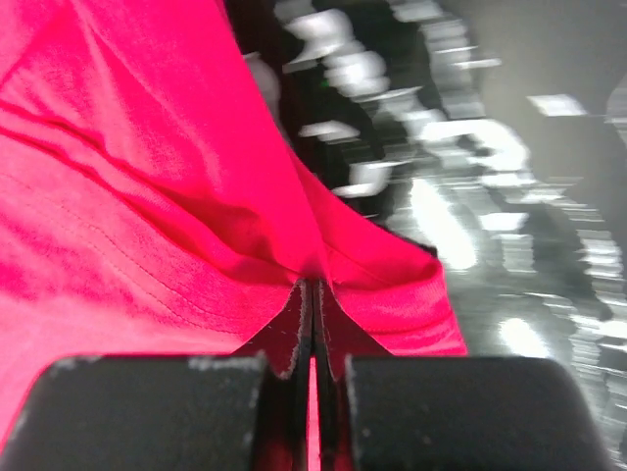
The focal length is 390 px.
How do pixel 554,69 and pixel 198,284 compare, which is closer to the camera? Pixel 554,69
How far is pixel 361,343 away from pixel 554,69? Approximately 9.7 centimetres
Measure how far pixel 198,284 and pixel 168,45 are from each other. Approximately 8.3 centimetres
Tell me if pixel 300,33 is farther away than pixel 161,427. Yes or no? Yes
Work out whether pixel 264,102 or pixel 361,343 is the more distant one. Pixel 264,102
Taking 5.7 centimetres as the threshold, is pixel 168,45 beyond it from the camera? Yes or no? Yes
